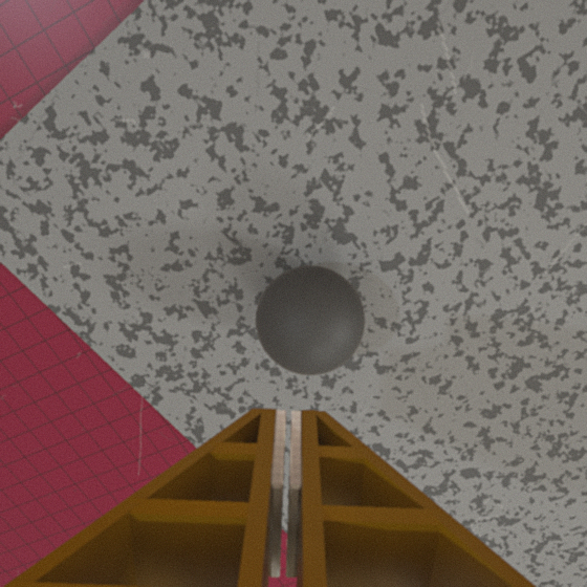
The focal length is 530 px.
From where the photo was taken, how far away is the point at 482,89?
0.145 metres

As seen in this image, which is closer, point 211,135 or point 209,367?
point 211,135

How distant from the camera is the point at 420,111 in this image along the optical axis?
0.483 ft

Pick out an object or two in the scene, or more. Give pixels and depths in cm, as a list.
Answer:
- ball (310, 320): 14.1 cm

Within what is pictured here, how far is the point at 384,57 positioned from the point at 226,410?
0.417 ft

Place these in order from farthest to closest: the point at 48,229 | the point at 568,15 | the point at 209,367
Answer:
1. the point at 209,367
2. the point at 48,229
3. the point at 568,15

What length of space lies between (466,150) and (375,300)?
5.3 cm

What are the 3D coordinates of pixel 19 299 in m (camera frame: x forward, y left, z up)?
(0.177, 0.092, -0.002)

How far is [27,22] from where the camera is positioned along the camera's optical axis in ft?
0.464

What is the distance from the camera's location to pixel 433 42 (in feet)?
0.459

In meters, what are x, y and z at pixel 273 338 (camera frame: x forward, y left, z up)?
(0.146, 0.006, -0.012)

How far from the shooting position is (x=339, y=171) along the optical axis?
15.5 centimetres

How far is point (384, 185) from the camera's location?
0.156m

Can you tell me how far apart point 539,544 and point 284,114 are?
0.650 feet

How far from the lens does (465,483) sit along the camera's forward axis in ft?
0.670

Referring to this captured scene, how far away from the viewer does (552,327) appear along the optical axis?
0.175 meters

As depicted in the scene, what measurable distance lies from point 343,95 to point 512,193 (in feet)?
0.190
